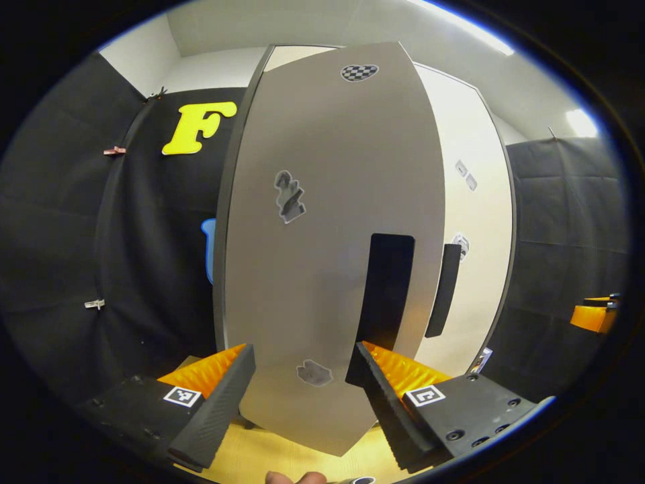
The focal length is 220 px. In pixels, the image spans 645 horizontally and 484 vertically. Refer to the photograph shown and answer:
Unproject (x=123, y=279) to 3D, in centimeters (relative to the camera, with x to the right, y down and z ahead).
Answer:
(-82.6, 17.6, 59.9)

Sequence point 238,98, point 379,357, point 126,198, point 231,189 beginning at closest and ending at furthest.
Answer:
point 379,357, point 231,189, point 126,198, point 238,98

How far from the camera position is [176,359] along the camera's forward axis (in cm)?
68.7

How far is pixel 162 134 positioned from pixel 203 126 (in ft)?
0.679

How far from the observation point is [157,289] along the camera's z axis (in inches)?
26.46

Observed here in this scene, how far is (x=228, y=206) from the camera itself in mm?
275

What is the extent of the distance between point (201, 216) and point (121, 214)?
390 mm

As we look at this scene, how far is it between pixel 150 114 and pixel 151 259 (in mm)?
816

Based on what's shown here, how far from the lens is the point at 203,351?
0.729 metres

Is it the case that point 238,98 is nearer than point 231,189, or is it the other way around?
point 231,189

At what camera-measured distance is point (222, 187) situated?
0.281 metres

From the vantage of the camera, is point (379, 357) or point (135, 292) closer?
point (379, 357)

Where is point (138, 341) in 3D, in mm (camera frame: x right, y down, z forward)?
(-831, 519, 604)

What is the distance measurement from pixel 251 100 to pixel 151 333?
3.424 ft

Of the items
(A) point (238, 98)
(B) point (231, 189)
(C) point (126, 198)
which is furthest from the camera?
(A) point (238, 98)

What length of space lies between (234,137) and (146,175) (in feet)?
2.299

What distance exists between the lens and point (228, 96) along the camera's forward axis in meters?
0.739

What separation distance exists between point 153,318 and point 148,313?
0.032 metres

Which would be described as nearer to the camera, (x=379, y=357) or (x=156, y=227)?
(x=379, y=357)

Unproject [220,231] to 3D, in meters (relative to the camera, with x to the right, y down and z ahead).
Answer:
(-0.144, -0.017, 0.280)

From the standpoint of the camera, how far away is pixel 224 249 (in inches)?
10.88

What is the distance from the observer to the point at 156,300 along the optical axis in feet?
2.194

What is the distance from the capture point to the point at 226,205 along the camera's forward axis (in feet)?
0.906
